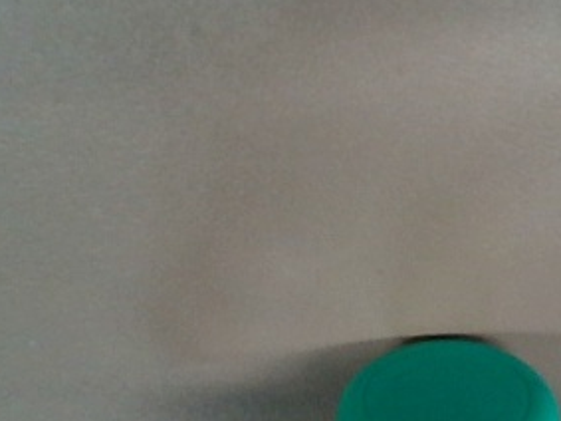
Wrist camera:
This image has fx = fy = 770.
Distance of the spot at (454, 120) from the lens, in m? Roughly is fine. 0.12 meters
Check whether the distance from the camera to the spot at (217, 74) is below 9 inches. yes
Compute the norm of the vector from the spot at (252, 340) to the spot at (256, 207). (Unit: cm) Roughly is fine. 3 centimeters
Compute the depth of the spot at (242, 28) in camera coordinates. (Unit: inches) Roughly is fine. 5 inches
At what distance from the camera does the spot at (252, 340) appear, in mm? 148 millimeters
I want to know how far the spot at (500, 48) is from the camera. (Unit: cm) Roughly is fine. 12 centimeters
